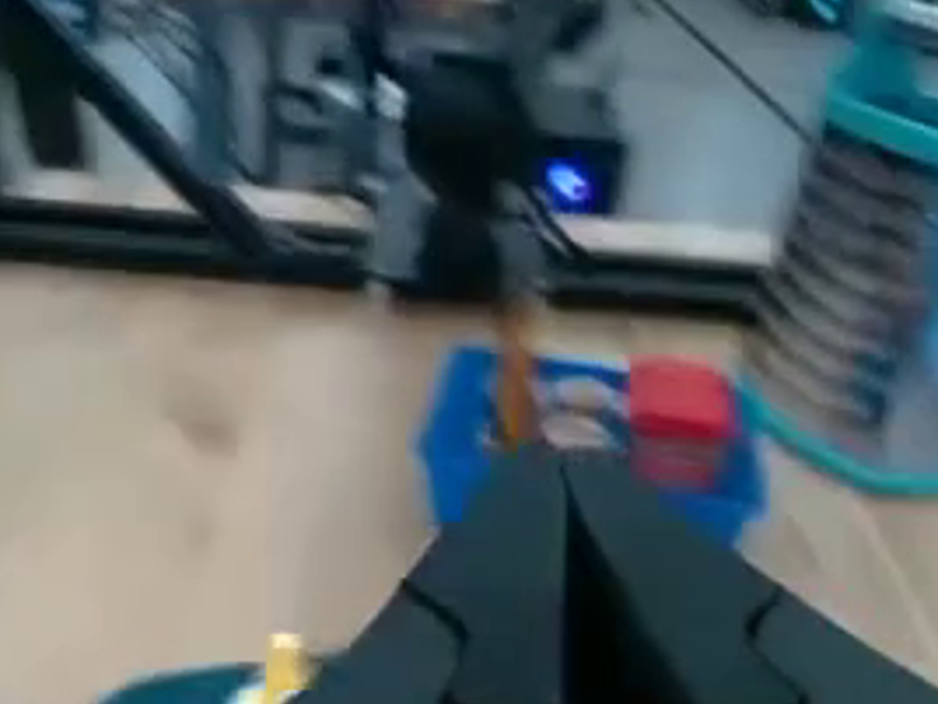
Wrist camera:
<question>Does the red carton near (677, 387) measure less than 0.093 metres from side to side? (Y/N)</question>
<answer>Y</answer>
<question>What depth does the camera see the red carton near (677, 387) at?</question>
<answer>51.5 centimetres</answer>
